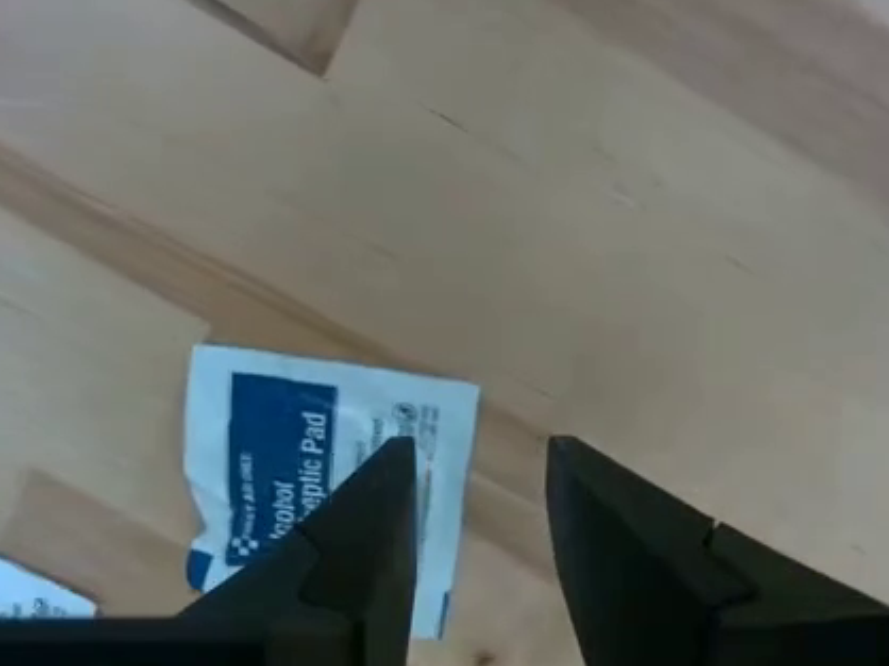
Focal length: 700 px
1. Would a person facing the camera need to reach to their right to get the alcohol prep pad packet at (290, 415)?
[1] no [2] yes
[2]
2. Suppose someone pokes the alcohol prep pad packet at (290, 415) so it slides left in the picture; does it go toward the centre or away from the centre of the frame?
[1] toward the centre [2] away from the centre
[2]
